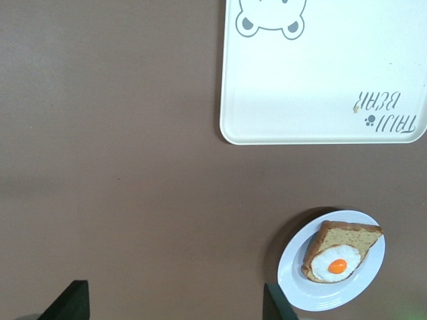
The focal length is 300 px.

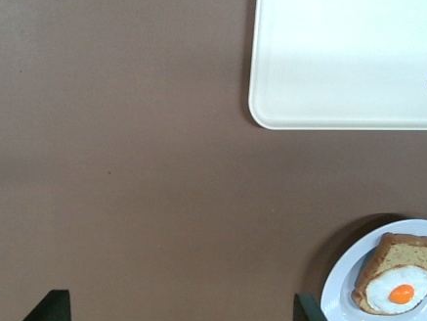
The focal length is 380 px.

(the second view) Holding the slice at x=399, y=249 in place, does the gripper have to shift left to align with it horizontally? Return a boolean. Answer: False
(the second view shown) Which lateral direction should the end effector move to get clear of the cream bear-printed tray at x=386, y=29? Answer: Left
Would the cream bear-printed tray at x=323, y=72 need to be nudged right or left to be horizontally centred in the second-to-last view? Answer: Left
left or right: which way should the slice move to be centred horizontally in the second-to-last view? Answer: Left
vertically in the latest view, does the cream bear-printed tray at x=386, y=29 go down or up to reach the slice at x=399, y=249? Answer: Down
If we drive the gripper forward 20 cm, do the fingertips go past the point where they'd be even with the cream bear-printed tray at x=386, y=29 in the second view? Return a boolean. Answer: False
